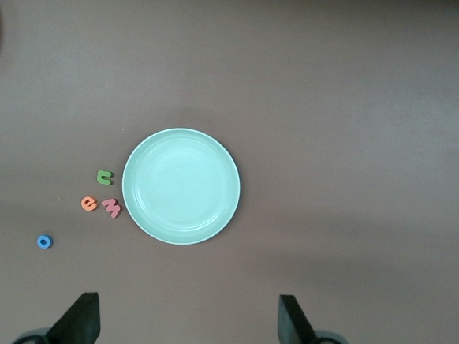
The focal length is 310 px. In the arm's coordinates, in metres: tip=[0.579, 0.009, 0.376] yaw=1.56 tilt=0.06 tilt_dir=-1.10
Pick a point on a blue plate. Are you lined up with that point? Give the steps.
Blue plate: pixel (180, 179)
Going straight down, the gripper lands at: (214, 194)
Gap right in the image ≈ -0.058 m
Gap up in the image ≈ 0.026 m
Image right, in the arm's axes = (cos(yaw), sin(yaw)) = (cos(1.56), sin(1.56)) = (0.011, 1.000)
Image up, in the arm's axes = (-sin(yaw), cos(yaw)) = (-1.000, 0.011)
Move = gap right · image right + gap up · image up = -0.058 · (0.011, 1.000) + 0.026 · (-1.000, 0.011) = (-0.027, -0.058) m
New position = tip + move = (0.579, 0.009) + (-0.027, -0.058) = (0.552, -0.049) m
Length of the move = √((-0.027)² + (-0.058)²) = 0.064 m
Lined up (within 0.02 m)? 0.064 ≥ 0.02, so no
